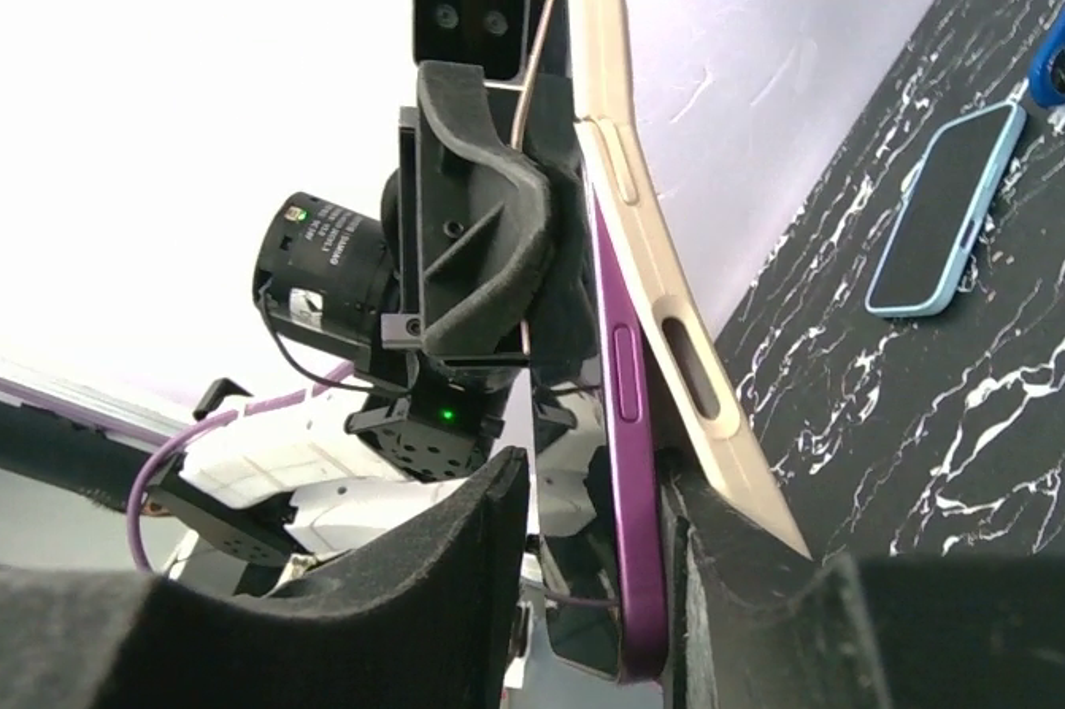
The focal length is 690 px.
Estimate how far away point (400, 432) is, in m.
0.345
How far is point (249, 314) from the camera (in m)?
0.690
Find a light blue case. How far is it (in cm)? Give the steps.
Location: (940, 206)
Edges: (903, 318), (986, 105)
Size in pixels = sqrt((986 - 903)^2 + (318 - 105)^2) = 229 px
Real size: about 16.0 cm
Distance = focal length * real size / size in pixels = 690 * 16.0 / 229 = 48.2 cm
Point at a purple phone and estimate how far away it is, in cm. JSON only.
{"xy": [627, 452], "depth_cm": 12.1}
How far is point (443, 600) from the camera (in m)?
0.076
